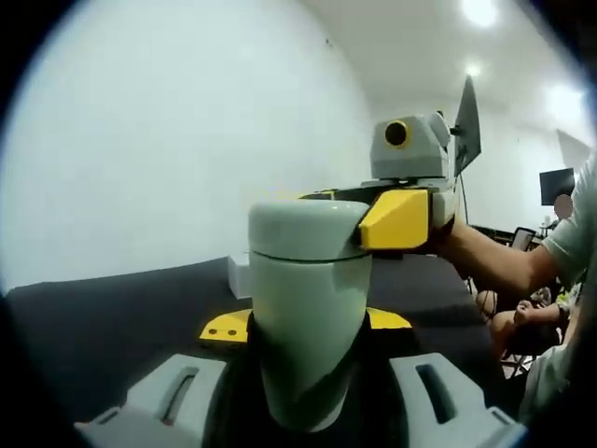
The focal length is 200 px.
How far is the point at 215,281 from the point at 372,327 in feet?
1.254

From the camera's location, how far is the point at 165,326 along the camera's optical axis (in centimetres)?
19.4

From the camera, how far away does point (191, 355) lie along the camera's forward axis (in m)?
0.056

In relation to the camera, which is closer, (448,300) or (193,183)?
(448,300)

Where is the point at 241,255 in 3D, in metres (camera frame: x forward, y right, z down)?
(0.367, -0.117, 0.060)

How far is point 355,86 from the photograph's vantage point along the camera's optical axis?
1.558 m

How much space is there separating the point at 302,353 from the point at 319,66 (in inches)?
56.26

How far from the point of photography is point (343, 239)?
6.9cm

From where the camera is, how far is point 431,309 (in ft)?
0.866

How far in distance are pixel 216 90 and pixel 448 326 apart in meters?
0.806

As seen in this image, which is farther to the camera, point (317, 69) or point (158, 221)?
point (317, 69)

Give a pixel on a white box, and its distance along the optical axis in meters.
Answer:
(240, 276), 0.314 meters

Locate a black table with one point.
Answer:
(111, 317)

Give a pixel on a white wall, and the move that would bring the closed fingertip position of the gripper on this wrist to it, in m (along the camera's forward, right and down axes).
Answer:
(168,139), offset (0.267, -0.342, -0.269)

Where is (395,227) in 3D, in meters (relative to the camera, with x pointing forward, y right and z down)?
(0.066, 0.035, 0.001)

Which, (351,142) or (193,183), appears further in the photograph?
(351,142)

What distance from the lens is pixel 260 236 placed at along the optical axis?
7.5cm

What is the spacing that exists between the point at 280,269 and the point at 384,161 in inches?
5.60

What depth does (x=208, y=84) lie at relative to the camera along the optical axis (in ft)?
1.469

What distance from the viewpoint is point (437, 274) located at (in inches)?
17.01
